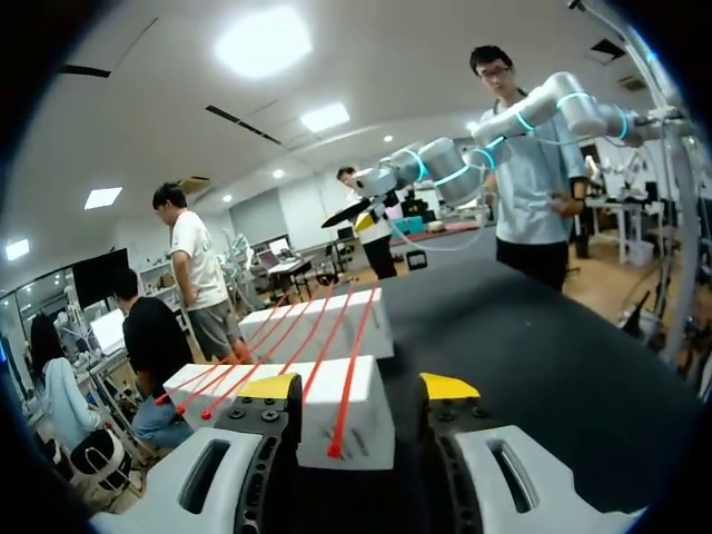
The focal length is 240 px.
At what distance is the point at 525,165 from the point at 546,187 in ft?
0.364

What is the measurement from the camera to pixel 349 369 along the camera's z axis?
0.615 feet

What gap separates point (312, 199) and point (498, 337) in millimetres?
5363

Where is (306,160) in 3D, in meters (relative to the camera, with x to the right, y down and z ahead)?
(-1.081, -2.251, 4.181)

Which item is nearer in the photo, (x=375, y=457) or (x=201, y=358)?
(x=375, y=457)

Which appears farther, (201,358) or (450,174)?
(201,358)

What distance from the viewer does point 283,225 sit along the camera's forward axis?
546.7 centimetres

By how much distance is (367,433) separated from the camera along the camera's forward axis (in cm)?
15.8

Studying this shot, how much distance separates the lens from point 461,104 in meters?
2.843

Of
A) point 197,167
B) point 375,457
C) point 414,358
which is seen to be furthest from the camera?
point 197,167

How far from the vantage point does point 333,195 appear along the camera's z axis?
5061 millimetres

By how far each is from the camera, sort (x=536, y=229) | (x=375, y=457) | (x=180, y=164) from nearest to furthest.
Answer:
1. (x=375, y=457)
2. (x=536, y=229)
3. (x=180, y=164)

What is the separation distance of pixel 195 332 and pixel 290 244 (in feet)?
15.149

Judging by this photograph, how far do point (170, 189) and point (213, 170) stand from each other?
2552 mm

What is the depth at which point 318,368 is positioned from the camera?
205 millimetres

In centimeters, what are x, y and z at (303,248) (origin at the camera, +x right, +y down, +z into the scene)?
(-141.5, -63.7, 560.3)

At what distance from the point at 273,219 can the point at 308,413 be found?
19.415ft

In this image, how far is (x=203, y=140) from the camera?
2.058 metres

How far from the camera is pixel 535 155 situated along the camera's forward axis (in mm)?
575

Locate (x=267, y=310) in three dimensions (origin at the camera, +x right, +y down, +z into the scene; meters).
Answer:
(-0.190, 0.073, 0.447)

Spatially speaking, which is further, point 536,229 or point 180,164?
point 180,164

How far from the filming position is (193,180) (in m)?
2.947

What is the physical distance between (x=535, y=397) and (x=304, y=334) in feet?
1.198
